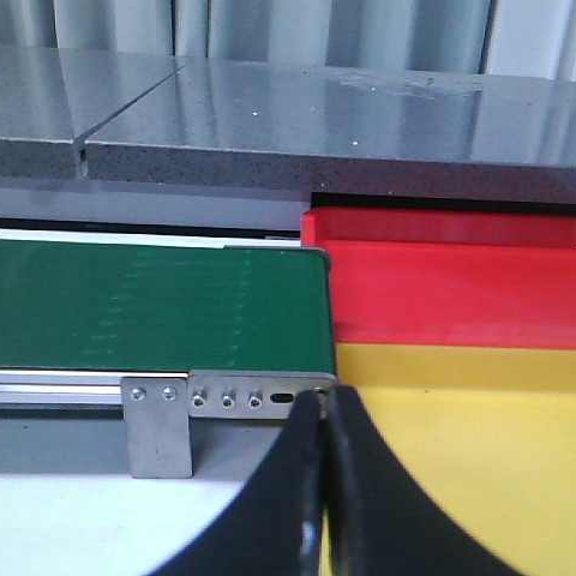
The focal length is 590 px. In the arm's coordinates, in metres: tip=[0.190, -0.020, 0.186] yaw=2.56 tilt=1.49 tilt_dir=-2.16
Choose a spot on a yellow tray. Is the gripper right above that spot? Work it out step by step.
Yellow tray: pixel (545, 445)
Where the gripper would land: below the image
Gap right in the image ~ 0.134 m
Gap up in the image ~ 0.196 m
Image right, in the arm's axes = (cos(yaw), sin(yaw)) = (cos(2.56), sin(2.56)) = (-0.836, 0.549)
Image up, in the arm's axes = (-sin(yaw), cos(yaw)) = (-0.549, -0.836)
Move = gap right * image right + gap up * image up = 0.134 * (-0.836, 0.549) + 0.196 * (-0.549, -0.836) = (-0.220, -0.090) m
New position = tip + move = (0.190, -0.020) + (-0.220, -0.090) = (-0.030, -0.110) m
Distance to move = sqrt((-0.220)**2 + (-0.090)**2) = 0.238 m
Lined up (within 0.02 m)? 0.238 >= 0.02, so no
